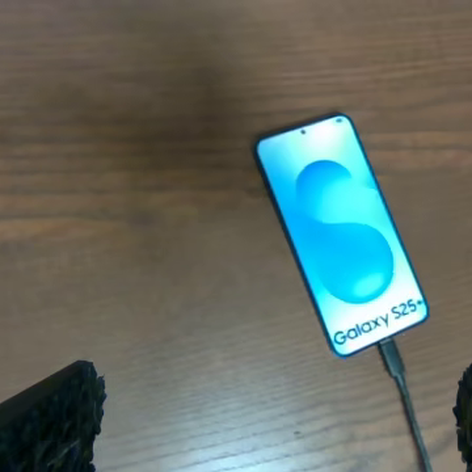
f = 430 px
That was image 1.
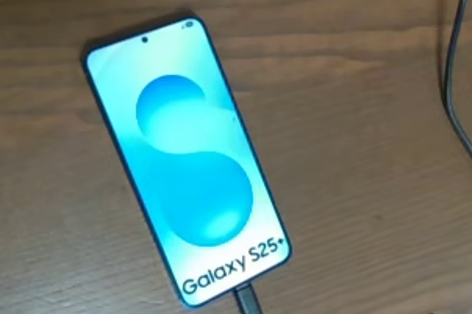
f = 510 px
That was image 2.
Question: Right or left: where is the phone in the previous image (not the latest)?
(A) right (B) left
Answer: A

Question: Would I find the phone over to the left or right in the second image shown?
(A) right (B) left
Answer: B

